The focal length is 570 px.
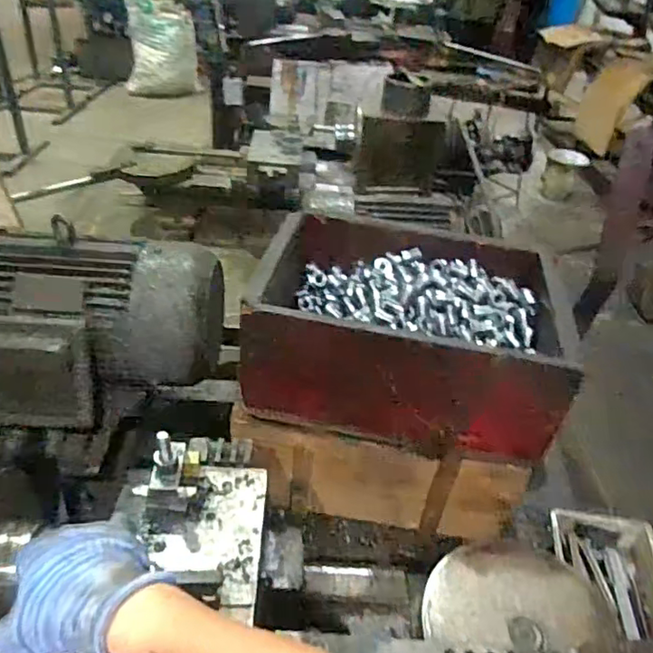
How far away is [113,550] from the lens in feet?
1.298

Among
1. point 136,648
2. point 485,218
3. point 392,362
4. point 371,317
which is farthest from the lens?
point 485,218

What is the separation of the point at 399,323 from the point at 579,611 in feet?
1.123

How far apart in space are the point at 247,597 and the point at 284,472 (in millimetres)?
230

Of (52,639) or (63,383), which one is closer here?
(52,639)

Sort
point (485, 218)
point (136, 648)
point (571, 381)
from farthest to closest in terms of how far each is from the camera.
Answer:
point (485, 218), point (571, 381), point (136, 648)

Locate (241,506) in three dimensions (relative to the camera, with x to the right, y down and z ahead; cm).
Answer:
(-8.1, 17.1, 54.6)

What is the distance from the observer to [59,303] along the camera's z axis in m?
0.680

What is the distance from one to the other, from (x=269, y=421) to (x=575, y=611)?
1.228 feet

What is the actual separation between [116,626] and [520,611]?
385mm

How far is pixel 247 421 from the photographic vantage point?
69.3 cm

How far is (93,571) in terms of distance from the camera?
1.224ft

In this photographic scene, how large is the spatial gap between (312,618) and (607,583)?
14.93 inches

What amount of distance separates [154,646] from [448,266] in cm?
55.3

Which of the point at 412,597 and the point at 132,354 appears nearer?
the point at 412,597

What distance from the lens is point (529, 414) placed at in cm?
59.2

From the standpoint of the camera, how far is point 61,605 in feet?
1.172

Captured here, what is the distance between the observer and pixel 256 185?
1.236 m

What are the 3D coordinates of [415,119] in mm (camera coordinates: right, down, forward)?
(198, -460, 1276)

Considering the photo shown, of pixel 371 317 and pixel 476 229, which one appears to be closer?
pixel 371 317

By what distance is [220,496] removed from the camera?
0.551 m

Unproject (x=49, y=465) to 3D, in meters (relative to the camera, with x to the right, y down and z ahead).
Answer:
(-0.340, 0.170, 0.702)

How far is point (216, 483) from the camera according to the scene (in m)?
0.564
